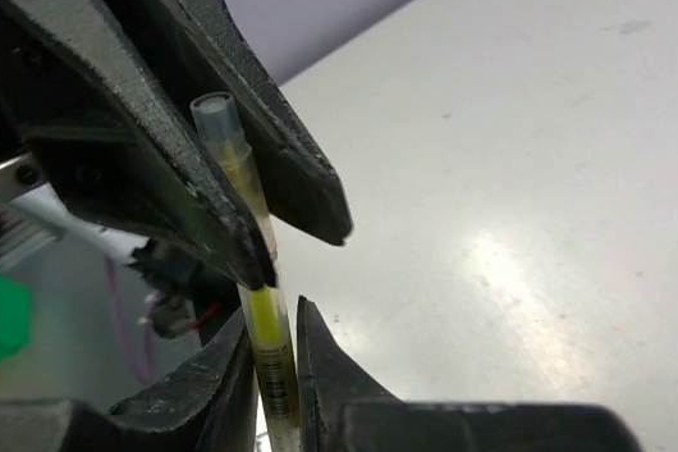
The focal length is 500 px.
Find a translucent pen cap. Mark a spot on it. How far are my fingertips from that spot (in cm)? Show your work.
Where the fingertips would meet: at (280, 310), depth ≈ 14.9 cm
Translucent pen cap: at (215, 113), depth ≈ 8.5 cm
Ahead = object depth - fingertip depth = 8.5 - 14.9 = -6.4 cm
Right of the fingertips ≈ -0.9 cm
Down from the fingertips ≈ -4.1 cm
Straight-line distance = sqrt(ahead^2 + right^2 + down^2) = sqrt((-6.4)^2 + (-0.9)^2 + (-4.1)^2) = 7.7 cm
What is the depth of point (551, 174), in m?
0.52
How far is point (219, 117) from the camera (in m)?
0.09
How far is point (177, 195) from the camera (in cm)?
9.3
